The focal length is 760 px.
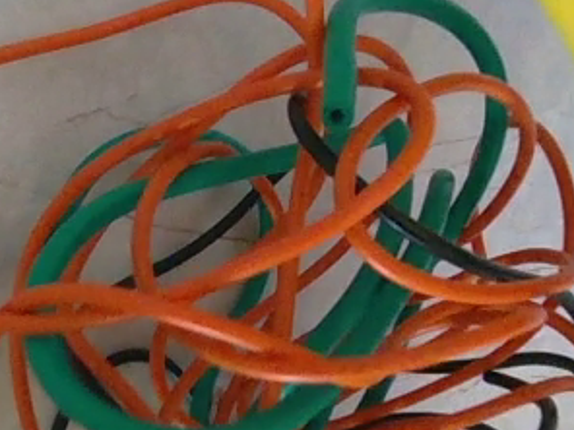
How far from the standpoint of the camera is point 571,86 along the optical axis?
0.522 ft

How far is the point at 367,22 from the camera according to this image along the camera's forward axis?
0.124 m

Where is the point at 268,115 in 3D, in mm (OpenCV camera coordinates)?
(-3, -14, 114)

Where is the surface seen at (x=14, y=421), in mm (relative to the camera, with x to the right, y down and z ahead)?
(-36, 27, 96)

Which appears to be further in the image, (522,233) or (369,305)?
(522,233)

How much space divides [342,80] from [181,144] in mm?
20

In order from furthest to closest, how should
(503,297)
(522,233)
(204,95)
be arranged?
(522,233) > (204,95) > (503,297)

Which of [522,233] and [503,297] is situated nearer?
[503,297]

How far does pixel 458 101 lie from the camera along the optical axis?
0.140 m

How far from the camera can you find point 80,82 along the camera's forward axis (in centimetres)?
9.6

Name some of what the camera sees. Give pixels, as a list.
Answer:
- cables (270, 398)

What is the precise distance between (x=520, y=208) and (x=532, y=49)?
30mm

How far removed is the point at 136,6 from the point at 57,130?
19mm

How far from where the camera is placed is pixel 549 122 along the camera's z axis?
0.157 metres

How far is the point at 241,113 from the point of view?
0.365 feet

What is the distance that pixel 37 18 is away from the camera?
0.302ft

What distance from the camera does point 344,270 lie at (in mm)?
128

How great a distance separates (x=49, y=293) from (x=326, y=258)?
0.171 feet
